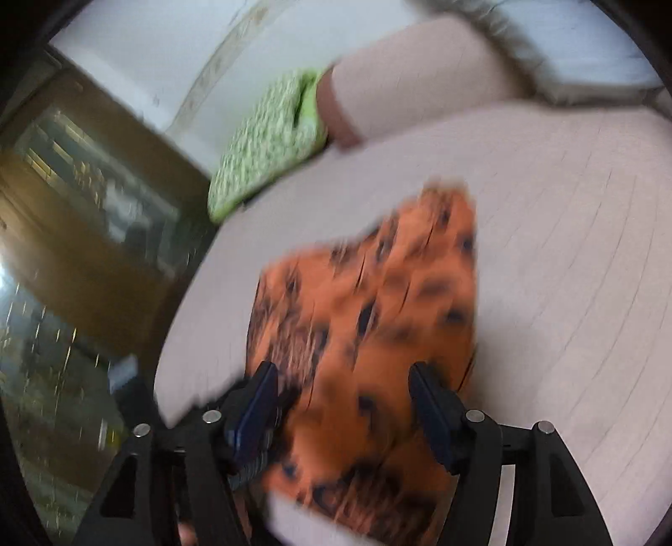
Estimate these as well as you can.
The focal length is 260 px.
**Which is farther away in this picture, point 319,256 or point 455,87?**
point 455,87

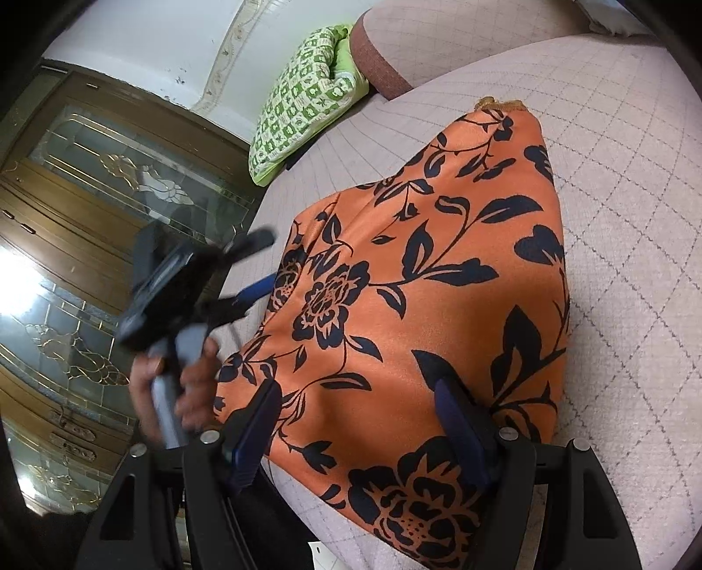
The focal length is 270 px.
**Which is farther away in this picture, point 414,389 or point 519,338?**
point 414,389

